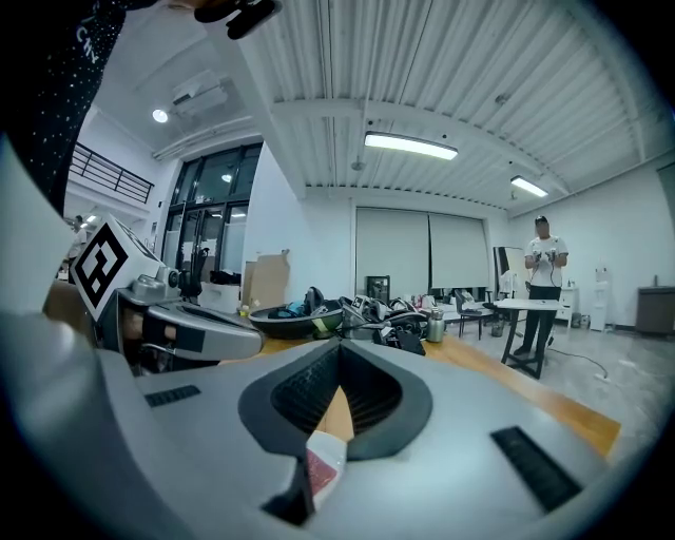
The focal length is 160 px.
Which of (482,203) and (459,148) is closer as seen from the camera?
(459,148)

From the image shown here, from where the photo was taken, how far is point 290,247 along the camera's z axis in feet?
10.869

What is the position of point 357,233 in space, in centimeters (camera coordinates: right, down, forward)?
(35.5, -67.7, 342.5)

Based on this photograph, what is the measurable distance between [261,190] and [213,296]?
258.7 centimetres

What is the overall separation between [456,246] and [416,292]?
1541 millimetres

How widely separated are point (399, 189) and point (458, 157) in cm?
144.3

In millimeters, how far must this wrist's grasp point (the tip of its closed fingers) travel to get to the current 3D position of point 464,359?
580

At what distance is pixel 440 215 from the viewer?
11.222 feet

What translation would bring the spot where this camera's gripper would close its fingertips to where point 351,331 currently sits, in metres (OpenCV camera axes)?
(0.051, 0.216, 0.501)

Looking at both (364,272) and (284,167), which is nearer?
(284,167)

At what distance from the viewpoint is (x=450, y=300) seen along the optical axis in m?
3.240

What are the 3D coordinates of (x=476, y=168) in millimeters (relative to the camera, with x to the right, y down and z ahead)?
(2393, -1705, 2046)

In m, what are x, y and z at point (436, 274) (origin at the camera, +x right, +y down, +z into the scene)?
(2.169, 0.232, 3.310)

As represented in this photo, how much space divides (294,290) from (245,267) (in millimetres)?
1216

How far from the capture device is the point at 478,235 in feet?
10.891

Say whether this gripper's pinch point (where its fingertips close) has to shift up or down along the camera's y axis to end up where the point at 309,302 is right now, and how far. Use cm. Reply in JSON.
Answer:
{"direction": "down", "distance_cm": 10.7}

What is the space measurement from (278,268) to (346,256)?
1430 millimetres

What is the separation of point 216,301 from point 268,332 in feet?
9.859

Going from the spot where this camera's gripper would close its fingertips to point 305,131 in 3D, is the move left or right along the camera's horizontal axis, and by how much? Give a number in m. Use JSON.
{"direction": "left", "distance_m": 0.484}

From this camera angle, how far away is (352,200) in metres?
3.345

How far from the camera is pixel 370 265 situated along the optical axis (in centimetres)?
335.7

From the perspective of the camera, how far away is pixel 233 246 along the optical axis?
3.491 metres

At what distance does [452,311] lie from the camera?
9.696 feet

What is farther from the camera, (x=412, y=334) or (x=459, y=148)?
(x=459, y=148)

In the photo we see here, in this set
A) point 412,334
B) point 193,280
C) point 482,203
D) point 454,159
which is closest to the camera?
point 412,334

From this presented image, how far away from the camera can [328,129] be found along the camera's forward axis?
1.764 m

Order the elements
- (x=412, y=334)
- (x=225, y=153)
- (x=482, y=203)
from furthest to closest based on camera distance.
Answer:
(x=225, y=153), (x=482, y=203), (x=412, y=334)
